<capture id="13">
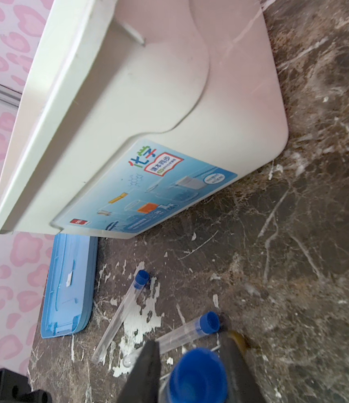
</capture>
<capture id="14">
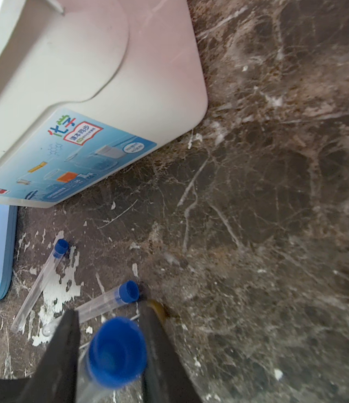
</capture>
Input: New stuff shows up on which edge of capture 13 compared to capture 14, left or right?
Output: Left
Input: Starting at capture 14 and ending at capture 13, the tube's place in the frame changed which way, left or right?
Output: Right
